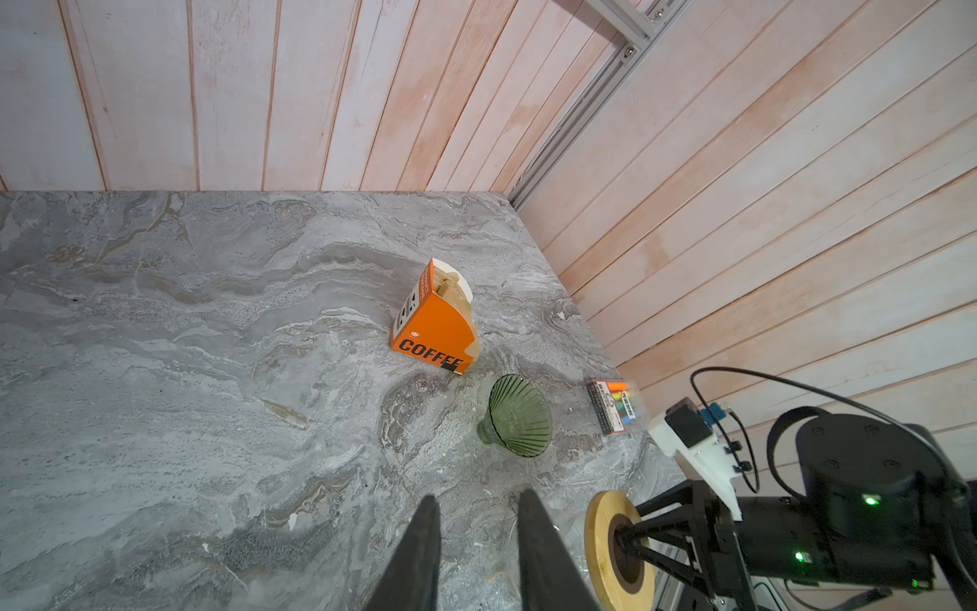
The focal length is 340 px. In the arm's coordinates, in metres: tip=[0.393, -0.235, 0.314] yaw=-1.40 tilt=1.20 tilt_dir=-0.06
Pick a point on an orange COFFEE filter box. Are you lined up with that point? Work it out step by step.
Orange COFFEE filter box: at (435, 332)
Where the gripper would land if lowered straight down: (299, 580)
Gap right in the picture: about 0.079 m
Gap up in the picture: about 0.231 m
Picture right, in the arm's axes = (cos(yaw), sin(yaw)) = (cos(-1.40), sin(-1.40)) = (0.170, -0.985)
Picture up, in the arm's axes = (-sin(yaw), cos(yaw)) = (0.985, 0.170)
Move = gap right * picture right + gap up * picture up = 0.079 * (0.170, -0.985) + 0.231 * (0.985, 0.170) = (0.241, -0.039) m
Target = tip + move = (0.393, -0.235) + (0.241, -0.039) = (0.634, -0.274) m
Length of the move = sqrt(0.241^2 + (-0.039)^2) = 0.244 m
Lined up (within 0.02 m)? 0.244 >= 0.02, so no
